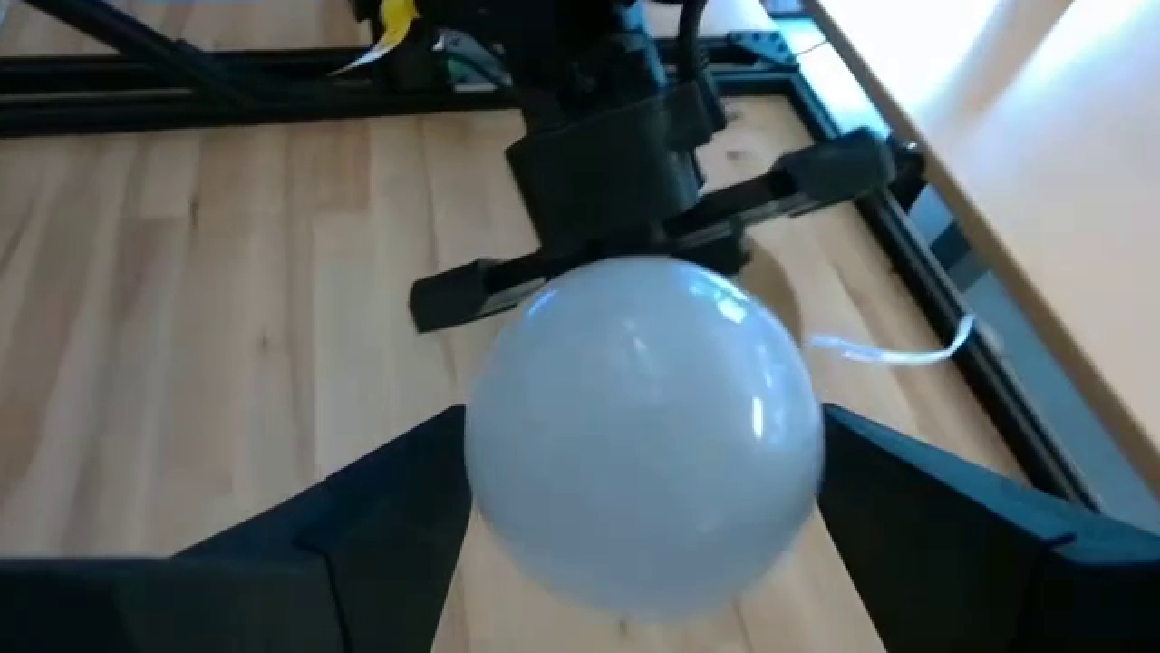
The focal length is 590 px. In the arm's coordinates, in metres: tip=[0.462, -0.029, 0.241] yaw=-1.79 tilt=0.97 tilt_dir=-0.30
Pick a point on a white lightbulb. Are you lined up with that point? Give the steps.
White lightbulb: at (633, 445)
Spot straight below the gripper: (648, 429)
Gap right in the image: about -0.007 m
Gap up in the image: about -0.012 m
Image right, in the arm's axes = (cos(yaw), sin(yaw)) = (cos(-1.79), sin(-1.79)) = (-0.217, -0.976)
Image up, in the arm's axes = (-sin(yaw), cos(yaw)) = (0.976, -0.217)
Move = gap right * image right + gap up * image up = -0.007 * (-0.217, -0.976) + (-0.012) * (0.976, -0.217) = (-0.010, 0.009) m
Goal = tip + move = (0.462, -0.029) + (-0.010, 0.009) = (0.452, -0.020) m
Length of the move = sqrt((-0.010)^2 + 0.009^2) = 0.013 m
Lined up (within 0.02 m)? 0.013 < 0.02, so yes
